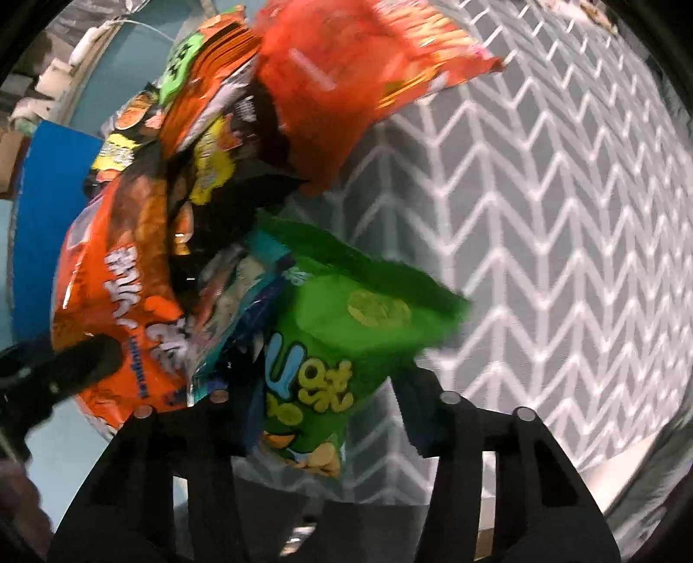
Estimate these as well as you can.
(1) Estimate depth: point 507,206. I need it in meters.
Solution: 0.195 m.
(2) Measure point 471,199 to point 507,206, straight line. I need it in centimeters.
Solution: 3.5 cm.
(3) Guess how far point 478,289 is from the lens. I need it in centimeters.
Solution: 20.3 cm.
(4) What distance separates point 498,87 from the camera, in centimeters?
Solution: 18.9 cm.
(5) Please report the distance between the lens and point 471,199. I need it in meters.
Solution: 0.205 m.
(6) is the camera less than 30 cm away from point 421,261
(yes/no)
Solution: Yes.
